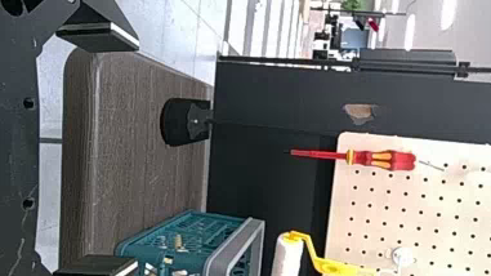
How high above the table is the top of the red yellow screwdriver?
Its top is 14.7 inches up.

